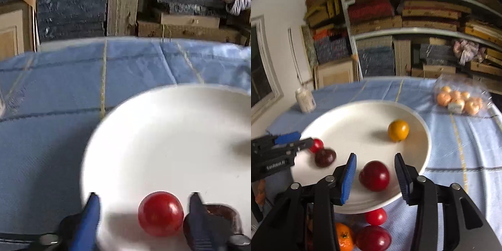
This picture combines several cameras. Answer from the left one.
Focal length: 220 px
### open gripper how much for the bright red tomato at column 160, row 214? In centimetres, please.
2.9

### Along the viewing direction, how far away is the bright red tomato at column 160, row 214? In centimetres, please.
12.8

